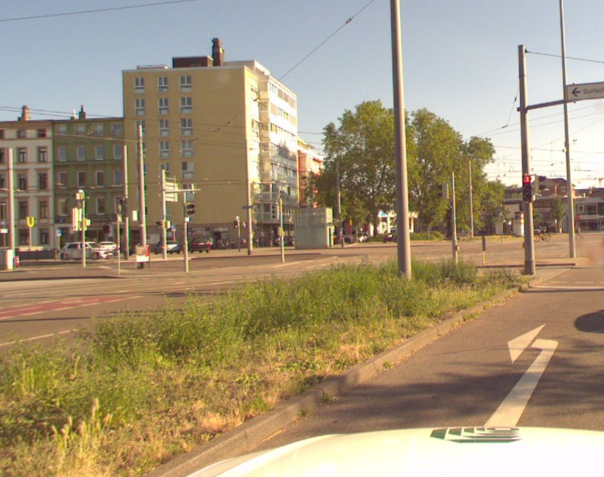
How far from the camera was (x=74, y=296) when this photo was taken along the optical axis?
18.4 metres

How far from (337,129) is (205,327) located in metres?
73.9

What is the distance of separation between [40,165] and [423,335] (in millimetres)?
81315

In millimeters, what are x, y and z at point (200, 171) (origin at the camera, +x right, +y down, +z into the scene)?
(-11504, -8309, 74599)

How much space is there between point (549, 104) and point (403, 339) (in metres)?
12.0

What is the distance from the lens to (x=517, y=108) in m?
16.0

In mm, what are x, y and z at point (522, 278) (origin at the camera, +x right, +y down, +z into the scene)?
(5636, 1070, 13087)

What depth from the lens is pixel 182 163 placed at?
75286mm

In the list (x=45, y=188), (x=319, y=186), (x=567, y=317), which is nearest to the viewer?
(x=567, y=317)

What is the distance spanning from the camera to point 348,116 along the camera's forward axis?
77557 mm

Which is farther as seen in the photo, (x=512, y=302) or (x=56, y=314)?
(x=56, y=314)

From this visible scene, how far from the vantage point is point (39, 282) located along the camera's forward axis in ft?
86.4

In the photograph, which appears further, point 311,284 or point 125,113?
point 125,113

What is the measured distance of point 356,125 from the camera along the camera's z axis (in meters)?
75.7

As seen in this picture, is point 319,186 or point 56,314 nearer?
point 56,314

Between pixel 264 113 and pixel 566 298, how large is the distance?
69761 mm

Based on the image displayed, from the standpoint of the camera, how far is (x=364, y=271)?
1249 cm

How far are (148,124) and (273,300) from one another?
71.1 meters

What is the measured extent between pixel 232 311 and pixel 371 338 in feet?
5.89

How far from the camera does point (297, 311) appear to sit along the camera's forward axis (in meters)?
8.30

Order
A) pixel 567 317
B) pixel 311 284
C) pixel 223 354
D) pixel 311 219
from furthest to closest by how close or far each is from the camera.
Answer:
pixel 311 219 > pixel 311 284 > pixel 567 317 > pixel 223 354

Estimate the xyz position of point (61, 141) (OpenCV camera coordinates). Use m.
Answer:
(-28.19, -12.27, 80.12)

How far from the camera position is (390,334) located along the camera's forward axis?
23.7ft
